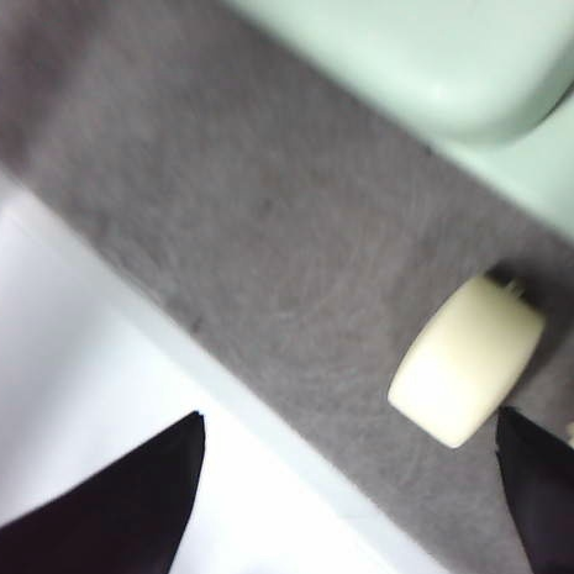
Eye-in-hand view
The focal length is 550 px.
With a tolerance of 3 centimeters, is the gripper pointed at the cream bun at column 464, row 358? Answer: no
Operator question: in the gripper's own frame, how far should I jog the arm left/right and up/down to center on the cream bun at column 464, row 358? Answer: 4.1 centimeters to the right / 2.2 centimeters down
